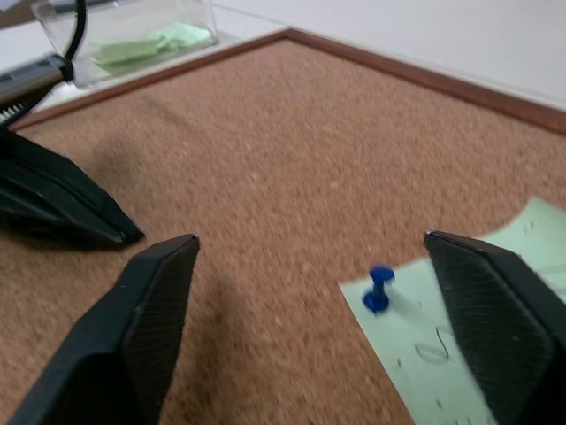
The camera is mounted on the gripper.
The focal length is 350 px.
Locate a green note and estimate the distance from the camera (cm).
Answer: column 409, row 335, 9 centimetres
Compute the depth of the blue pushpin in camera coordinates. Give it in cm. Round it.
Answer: Roughly 10 centimetres
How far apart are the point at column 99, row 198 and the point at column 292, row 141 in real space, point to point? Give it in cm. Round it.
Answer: Roughly 9 centimetres
